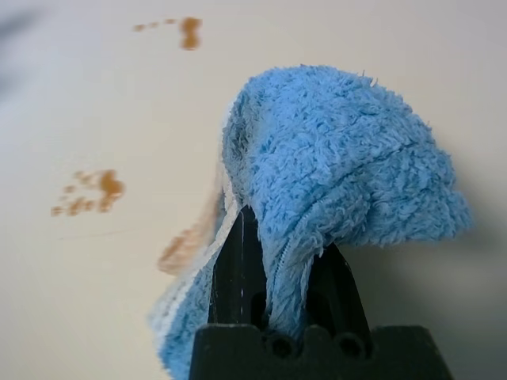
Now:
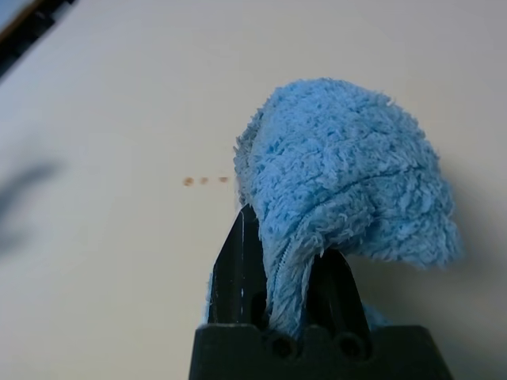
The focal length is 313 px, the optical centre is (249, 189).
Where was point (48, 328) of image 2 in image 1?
[44, 159]
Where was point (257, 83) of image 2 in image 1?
out of view
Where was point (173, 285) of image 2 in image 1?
[153, 107]
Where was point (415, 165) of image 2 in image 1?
moved
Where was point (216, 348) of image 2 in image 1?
on the gripper
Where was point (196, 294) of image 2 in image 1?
[174, 109]
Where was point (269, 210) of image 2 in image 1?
moved
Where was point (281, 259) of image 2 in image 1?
moved
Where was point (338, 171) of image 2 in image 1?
moved
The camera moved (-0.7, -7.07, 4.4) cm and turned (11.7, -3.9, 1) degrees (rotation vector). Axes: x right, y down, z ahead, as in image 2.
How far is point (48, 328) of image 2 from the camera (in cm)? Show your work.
Same point in image 1: (44, 159)
Lens distortion: small
Corrected for the turn = (44, 159) rotated by (-11.7, 3.9, -1) degrees = (73, 226)
Parallax in y = 226 − 328 = -102 px
Pixels from centre = 226 − 189 = 37 px
Depth = (focal length × move down − pixels from centre × move ahead) / parallax = (313 × (-7.07) − 37 × 4.4) / (-102) = (-2212.91 − 162.8) / (-102) = -2375.71 / (-102) = 23.3 cm
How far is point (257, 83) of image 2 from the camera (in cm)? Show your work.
Same point in image 1: out of view, so can't triangulate
Depth by eye ≈ 25.6 cm
